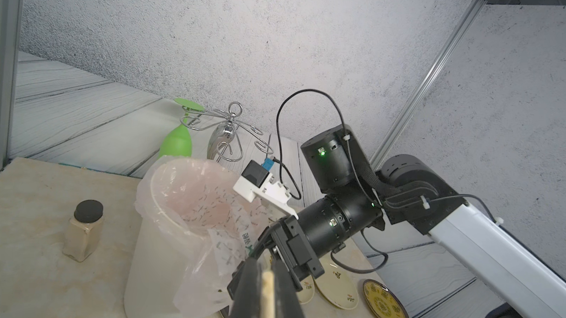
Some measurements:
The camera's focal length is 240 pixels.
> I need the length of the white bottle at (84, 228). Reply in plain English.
Somewhere around 11.1 cm.
